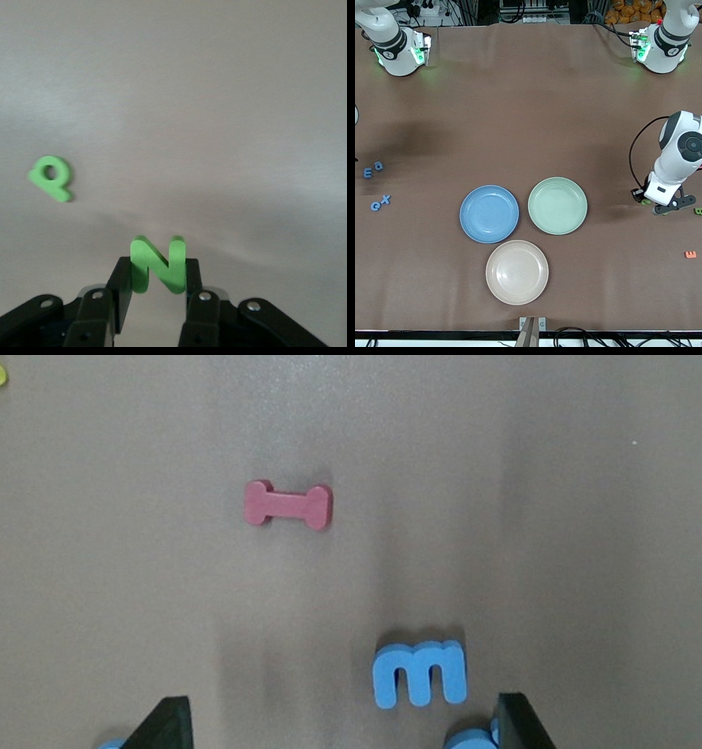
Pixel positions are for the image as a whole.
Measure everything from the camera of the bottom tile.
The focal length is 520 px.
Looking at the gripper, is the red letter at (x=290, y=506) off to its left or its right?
left
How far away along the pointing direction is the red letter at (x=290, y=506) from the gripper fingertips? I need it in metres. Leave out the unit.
0.041
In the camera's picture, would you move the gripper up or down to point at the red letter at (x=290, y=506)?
up
